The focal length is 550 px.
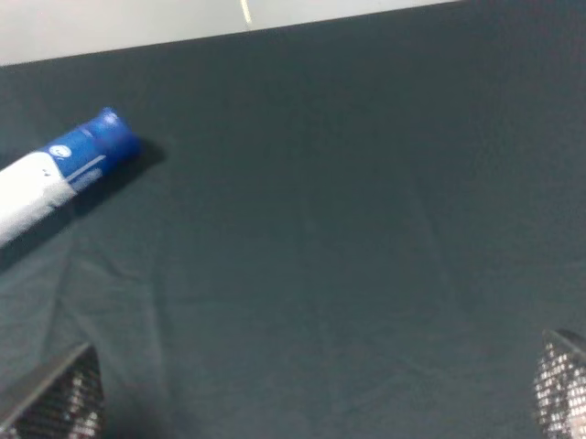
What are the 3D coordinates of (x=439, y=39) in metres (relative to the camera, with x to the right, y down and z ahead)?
(0.166, -0.205, 0.620)

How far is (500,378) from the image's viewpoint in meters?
0.36

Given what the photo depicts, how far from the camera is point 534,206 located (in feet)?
1.46

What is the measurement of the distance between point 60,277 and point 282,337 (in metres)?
0.19

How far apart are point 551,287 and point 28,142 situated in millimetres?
509

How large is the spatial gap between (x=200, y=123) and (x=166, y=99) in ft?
0.21

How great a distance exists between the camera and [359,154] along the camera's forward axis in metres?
0.51

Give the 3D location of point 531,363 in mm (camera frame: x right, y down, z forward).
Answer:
(156, 91, 361)

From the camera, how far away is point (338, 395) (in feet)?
1.19

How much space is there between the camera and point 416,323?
1.277 feet

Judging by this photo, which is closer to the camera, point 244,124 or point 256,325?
point 256,325

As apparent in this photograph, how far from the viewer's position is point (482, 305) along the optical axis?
15.43 inches

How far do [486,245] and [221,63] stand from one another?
373mm

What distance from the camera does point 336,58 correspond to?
24.46 inches

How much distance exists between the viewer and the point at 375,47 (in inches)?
24.66

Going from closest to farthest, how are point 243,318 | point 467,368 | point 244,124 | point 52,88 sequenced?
1. point 467,368
2. point 243,318
3. point 244,124
4. point 52,88

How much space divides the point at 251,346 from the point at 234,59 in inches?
14.73

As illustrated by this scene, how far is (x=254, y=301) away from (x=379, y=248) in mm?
107

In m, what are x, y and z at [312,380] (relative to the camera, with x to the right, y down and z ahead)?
(0.015, 0.105, 0.370)

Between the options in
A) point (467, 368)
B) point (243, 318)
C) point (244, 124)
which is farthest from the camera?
point (244, 124)

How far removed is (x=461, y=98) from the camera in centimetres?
54.7

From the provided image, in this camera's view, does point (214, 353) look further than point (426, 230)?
No

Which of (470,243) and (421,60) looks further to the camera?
(421,60)
